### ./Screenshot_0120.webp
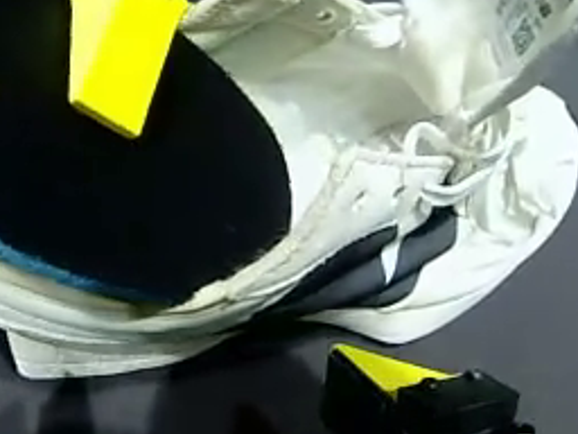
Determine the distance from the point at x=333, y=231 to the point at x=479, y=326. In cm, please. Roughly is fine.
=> 13 cm.
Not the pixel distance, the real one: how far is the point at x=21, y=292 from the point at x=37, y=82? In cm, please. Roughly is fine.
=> 5 cm.
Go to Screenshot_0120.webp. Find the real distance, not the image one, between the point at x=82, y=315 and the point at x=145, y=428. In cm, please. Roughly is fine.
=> 8 cm.
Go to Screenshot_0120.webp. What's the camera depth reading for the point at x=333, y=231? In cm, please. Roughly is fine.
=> 13 cm.
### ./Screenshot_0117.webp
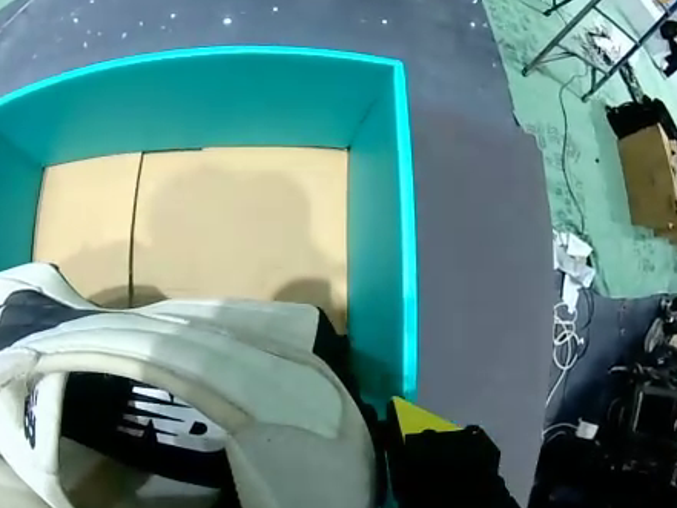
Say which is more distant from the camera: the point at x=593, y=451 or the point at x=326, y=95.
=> The point at x=593, y=451.
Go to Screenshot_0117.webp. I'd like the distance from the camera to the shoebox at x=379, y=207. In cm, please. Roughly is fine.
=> 21 cm.
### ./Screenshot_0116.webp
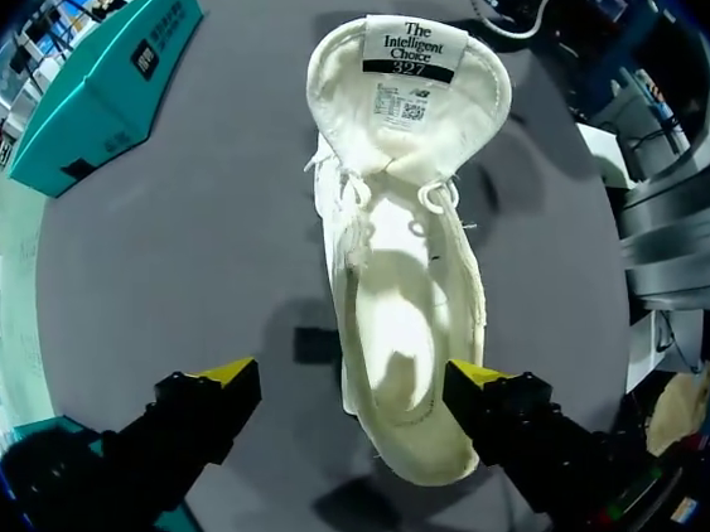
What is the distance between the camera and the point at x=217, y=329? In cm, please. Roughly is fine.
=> 21 cm.
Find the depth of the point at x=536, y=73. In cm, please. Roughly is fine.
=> 26 cm.
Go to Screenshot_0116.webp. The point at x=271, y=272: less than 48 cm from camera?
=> Yes.
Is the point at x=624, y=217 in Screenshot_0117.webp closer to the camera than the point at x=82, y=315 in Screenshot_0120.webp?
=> No.
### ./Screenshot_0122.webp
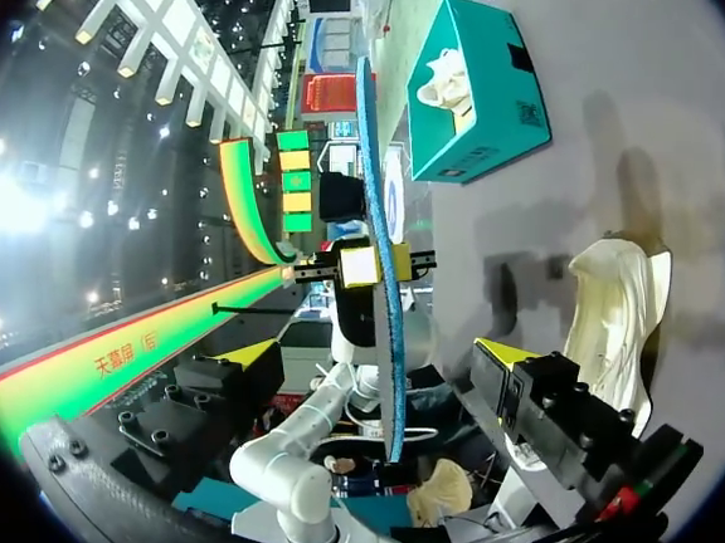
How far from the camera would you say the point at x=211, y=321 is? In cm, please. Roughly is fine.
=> 649 cm.
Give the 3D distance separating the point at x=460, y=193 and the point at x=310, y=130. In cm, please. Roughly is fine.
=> 792 cm.
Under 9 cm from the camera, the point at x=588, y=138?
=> No.
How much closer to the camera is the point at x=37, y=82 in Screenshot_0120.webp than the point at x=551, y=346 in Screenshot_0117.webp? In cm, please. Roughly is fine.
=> 27 cm.
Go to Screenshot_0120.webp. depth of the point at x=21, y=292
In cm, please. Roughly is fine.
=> 10 cm.
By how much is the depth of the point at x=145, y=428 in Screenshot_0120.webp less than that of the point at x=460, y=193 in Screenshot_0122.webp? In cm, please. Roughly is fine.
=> 51 cm.
